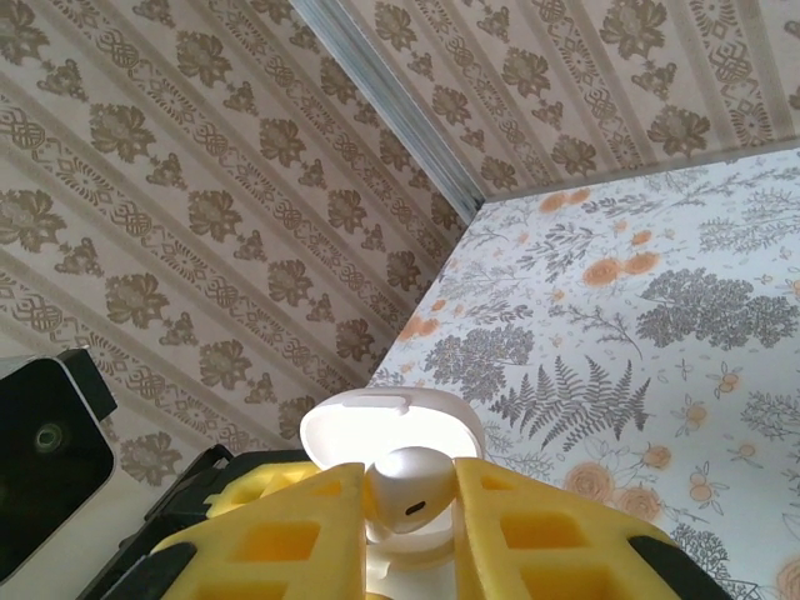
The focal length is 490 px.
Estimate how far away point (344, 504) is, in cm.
7.4
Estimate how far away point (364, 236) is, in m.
0.762
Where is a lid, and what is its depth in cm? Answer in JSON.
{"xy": [356, 425], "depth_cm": 11.1}
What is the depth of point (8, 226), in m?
0.506
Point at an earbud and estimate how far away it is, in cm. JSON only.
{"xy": [413, 480], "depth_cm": 8.7}
